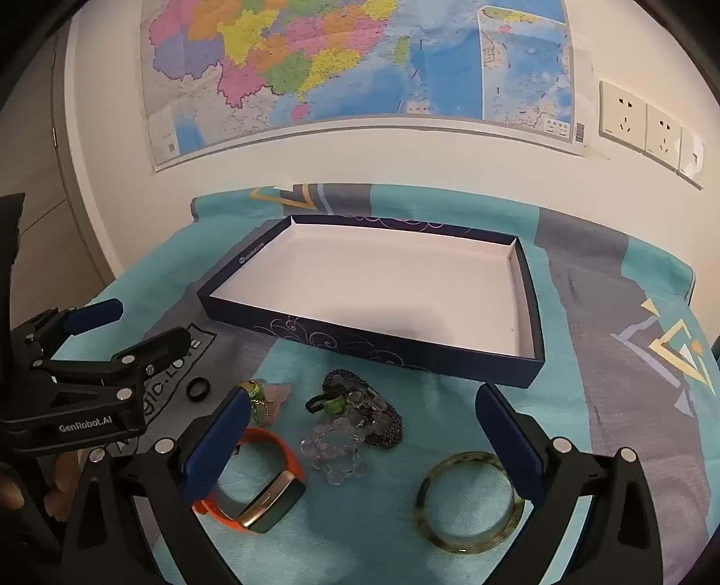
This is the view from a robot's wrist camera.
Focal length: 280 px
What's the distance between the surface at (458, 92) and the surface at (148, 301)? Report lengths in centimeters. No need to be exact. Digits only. 50
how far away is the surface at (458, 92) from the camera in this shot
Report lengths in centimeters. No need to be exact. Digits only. 27
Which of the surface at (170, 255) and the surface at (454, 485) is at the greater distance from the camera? surface at (170, 255)
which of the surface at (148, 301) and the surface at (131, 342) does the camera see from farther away surface at (148, 301)
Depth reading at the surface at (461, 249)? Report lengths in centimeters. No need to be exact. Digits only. 30
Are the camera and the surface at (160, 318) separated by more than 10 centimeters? Yes
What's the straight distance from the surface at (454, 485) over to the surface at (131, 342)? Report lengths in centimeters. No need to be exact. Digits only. 34
